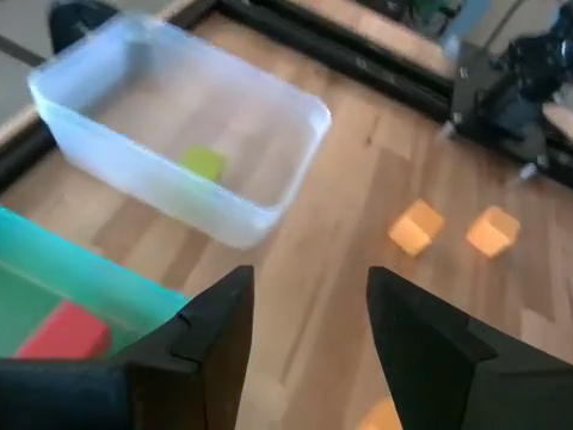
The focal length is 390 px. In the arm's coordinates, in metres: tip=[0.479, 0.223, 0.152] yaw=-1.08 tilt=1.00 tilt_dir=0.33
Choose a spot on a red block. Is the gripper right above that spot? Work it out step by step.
Red block: at (65, 331)
Spot straight below the gripper: (234, 401)
Error right in the picture ~ -0.097 m
Error up in the picture ~ 0.022 m
Picture right, in the arm's axes = (cos(yaw), sin(yaw)) = (cos(-1.08), sin(-1.08)) = (0.471, -0.882)
Picture up, in the arm's axes = (-sin(yaw), cos(yaw)) = (0.882, 0.471)
Move = error right * picture right + error up * picture up = -0.097 * (0.471, -0.882) + 0.022 * (0.882, 0.471) = (-0.026, 0.096) m
Goal = tip + move = (0.479, 0.223) + (-0.026, 0.096) = (0.453, 0.319) m
Length of the move = sqrt((-0.026)**2 + 0.096**2) = 0.099 m
Lined up (within 0.02 m)? 0.099 >= 0.02, so no
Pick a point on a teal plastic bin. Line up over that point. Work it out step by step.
Teal plastic bin: at (5, 258)
Spot straight below the gripper: (234, 401)
Error right in the picture ~ -0.151 m
Error up in the picture ~ 0.072 m
Picture right, in the arm's axes = (cos(yaw), sin(yaw)) = (cos(-1.08), sin(-1.08)) = (0.471, -0.882)
Picture up, in the arm's axes = (-sin(yaw), cos(yaw)) = (0.882, 0.471)
Move = error right * picture right + error up * picture up = -0.151 * (0.471, -0.882) + 0.072 * (0.882, 0.471) = (-0.008, 0.167) m
Goal = tip + move = (0.479, 0.223) + (-0.008, 0.167) = (0.471, 0.390) m
Length of the move = sqrt((-0.008)**2 + 0.167**2) = 0.167 m
Already lined up (within 0.02 m)? 0.167 >= 0.02, so no
